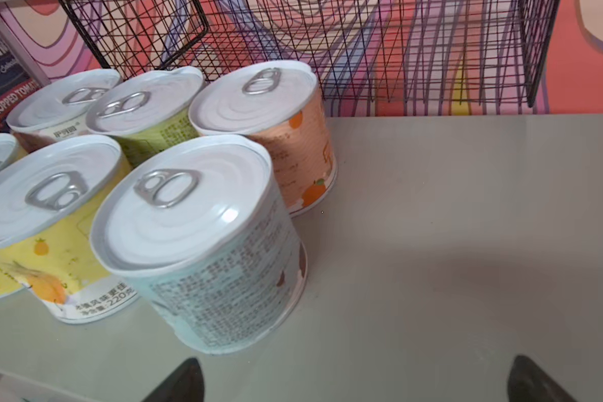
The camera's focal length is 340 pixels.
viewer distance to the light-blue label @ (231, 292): 13.6 cm
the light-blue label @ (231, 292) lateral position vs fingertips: left: 4.6 cm
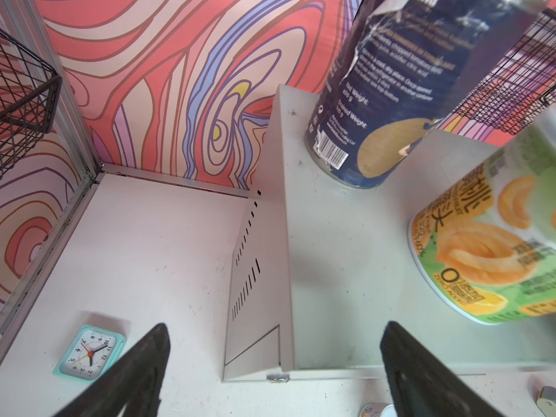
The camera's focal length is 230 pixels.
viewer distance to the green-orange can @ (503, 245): 10.4 cm
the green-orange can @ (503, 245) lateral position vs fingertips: right: 10.3 cm
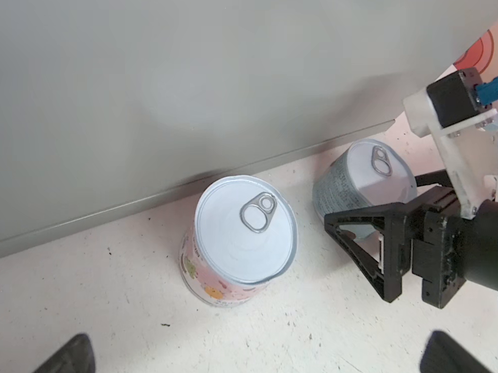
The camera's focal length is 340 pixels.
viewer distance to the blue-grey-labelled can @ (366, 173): 30.3 cm
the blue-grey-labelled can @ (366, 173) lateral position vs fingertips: right: 10.1 cm
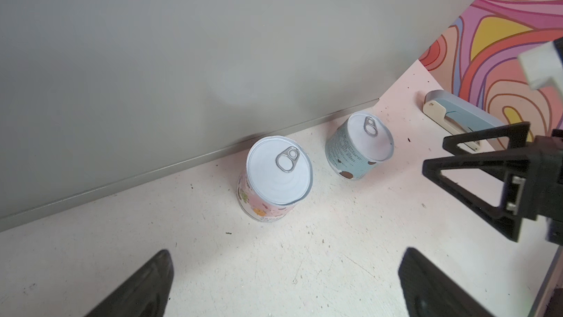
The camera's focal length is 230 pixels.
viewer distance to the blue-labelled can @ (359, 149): 30.1 cm
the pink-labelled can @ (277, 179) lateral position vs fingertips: left: 0.6 cm
